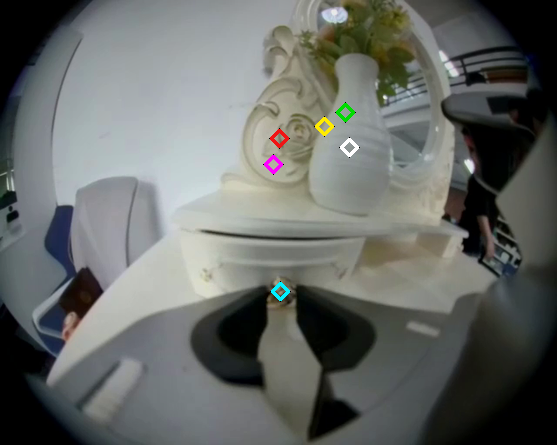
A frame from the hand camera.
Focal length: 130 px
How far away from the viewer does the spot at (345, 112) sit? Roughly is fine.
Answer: About 103 mm from the camera.
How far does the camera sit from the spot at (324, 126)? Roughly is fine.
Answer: I'd say 127 mm.
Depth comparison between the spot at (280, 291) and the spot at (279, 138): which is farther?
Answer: The spot at (279, 138), I'd say.
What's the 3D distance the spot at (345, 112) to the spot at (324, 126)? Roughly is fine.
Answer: It's about 30 mm.
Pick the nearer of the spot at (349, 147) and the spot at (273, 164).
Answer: I'd say the spot at (349, 147).
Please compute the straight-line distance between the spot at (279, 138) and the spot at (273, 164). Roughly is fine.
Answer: Somewhere around 41 mm.
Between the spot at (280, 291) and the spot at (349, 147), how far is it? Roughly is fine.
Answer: Somewhere around 143 mm.
